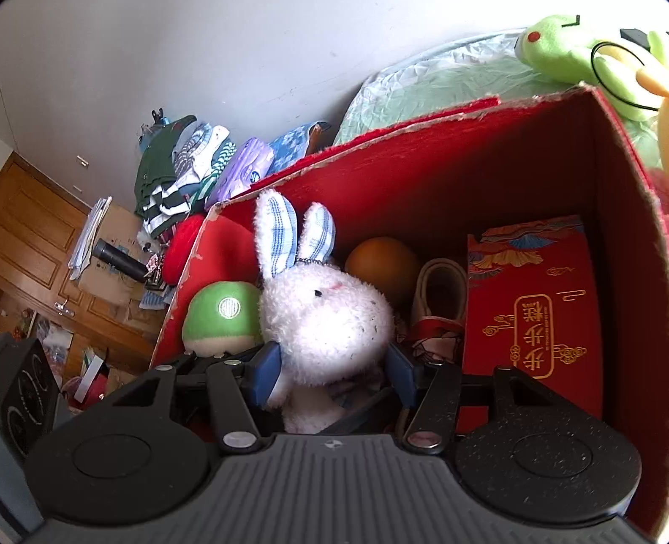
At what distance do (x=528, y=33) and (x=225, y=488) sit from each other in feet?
1.313

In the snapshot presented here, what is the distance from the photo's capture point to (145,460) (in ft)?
0.143

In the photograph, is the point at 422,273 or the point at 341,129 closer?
the point at 422,273

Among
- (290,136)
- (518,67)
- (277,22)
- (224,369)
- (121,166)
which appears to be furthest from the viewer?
(121,166)

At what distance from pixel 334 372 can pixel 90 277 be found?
3.786 feet

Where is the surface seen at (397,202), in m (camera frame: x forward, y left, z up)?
(0.195, -0.040, 0.044)

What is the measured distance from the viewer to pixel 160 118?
0.733 meters

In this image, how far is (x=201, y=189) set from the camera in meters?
0.634

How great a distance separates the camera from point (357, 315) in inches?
5.17

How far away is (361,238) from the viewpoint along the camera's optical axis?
239 millimetres

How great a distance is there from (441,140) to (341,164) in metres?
0.062

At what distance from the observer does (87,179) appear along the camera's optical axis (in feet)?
4.436

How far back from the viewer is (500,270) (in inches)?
6.52

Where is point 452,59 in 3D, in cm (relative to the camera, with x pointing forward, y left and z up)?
(37.0, -17.8, 31.9)

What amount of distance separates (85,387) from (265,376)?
215.0 centimetres

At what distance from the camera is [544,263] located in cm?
14.9

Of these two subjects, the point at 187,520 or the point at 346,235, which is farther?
the point at 346,235

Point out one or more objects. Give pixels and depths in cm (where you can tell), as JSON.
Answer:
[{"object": "white plush rabbit", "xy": [325, 318], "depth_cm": 13.0}, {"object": "orange ball", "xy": [380, 263], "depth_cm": 21.5}, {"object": "red cardboard box", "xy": [418, 166], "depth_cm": 16.4}, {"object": "small shoe", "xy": [440, 293], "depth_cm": 20.2}, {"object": "red gift box", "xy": [532, 308], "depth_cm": 14.4}, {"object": "green frog plush", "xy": [562, 47]}]
